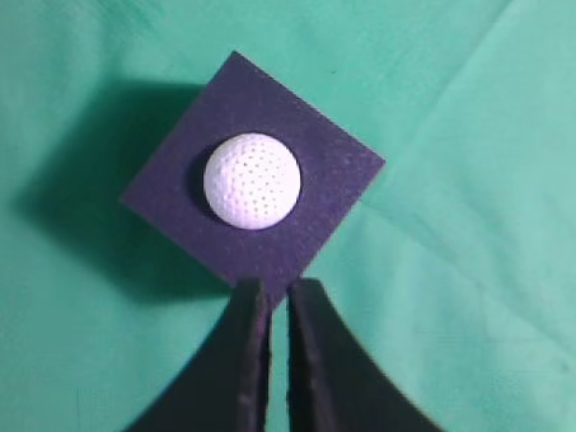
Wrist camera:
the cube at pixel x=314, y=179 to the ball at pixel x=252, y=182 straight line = 0.027 m
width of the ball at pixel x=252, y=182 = 0.039 m
